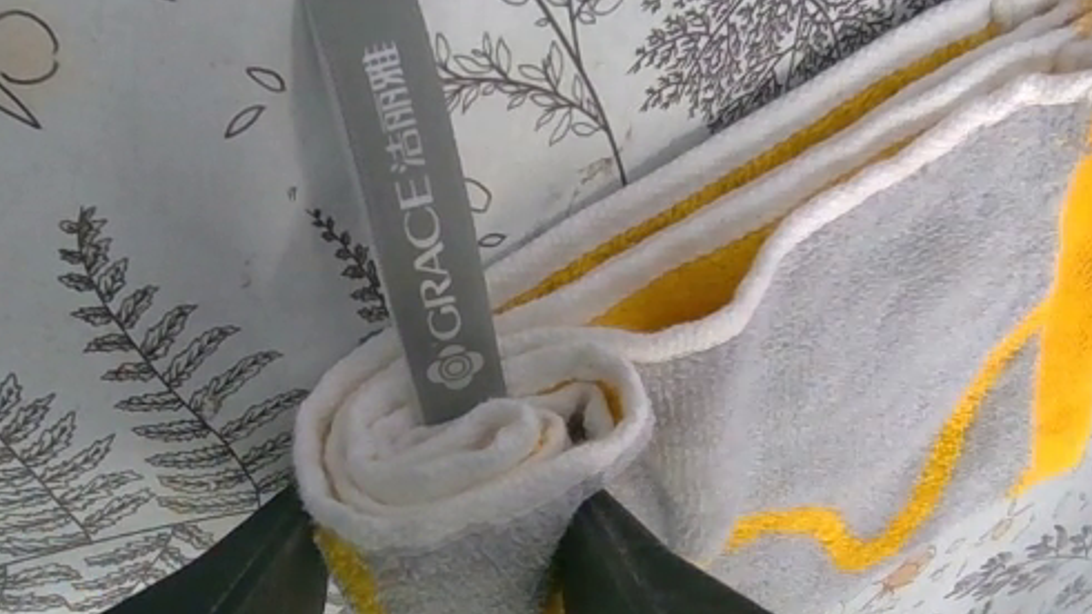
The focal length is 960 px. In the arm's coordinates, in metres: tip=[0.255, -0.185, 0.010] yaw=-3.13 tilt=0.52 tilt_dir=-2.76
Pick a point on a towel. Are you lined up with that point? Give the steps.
Towel: pixel (810, 325)
Where the gripper would land: (441, 495)
Error right in the picture ≈ 0.066 m
Error up in the picture ≈ 0.014 m
Picture right, in the arm's axes = (cos(yaw), sin(yaw)) = (cos(-3.13), sin(-3.13)) = (-1.000, -0.012)
Picture up, in the arm's axes = (-sin(yaw), cos(yaw)) = (0.012, -1.000)
Move = error right × picture right + error up × picture up = 0.066 × (-1.000, -0.012) + 0.014 × (0.012, -1.000) = (-0.066, -0.015) m
Target = tip + move = (0.255, -0.185) + (-0.066, -0.015) = (0.189, -0.200) m
Distance to move = √((-0.066)² + (-0.015)²) = 0.068 m
Lined up (within 0.02 m)? 0.068 ≥ 0.02, so no
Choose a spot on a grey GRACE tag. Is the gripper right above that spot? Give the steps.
Grey GRACE tag: pixel (359, 5)
Where the gripper would land: (441, 495)
Error right in the picture ≈ -0.005 m
Error up in the picture ≈ 0.073 m
Picture right, in the arm's axes = (cos(yaw), sin(yaw)) = (cos(-3.13), sin(-3.13)) = (-1.000, -0.012)
Picture up, in the arm's axes = (-sin(yaw), cos(yaw)) = (0.012, -1.000)
Move = error right × picture right + error up × picture up = -0.005 × (-1.000, -0.012) + 0.073 × (0.012, -1.000) = (0.006, -0.073) m
Target = tip + move = (0.255, -0.185) + (0.006, -0.073) = (0.261, -0.258) m
Distance to move = √(0.006² + (-0.073)²) = 0.073 m
Lined up (within 0.02 m)? 0.073 ≥ 0.02, so no
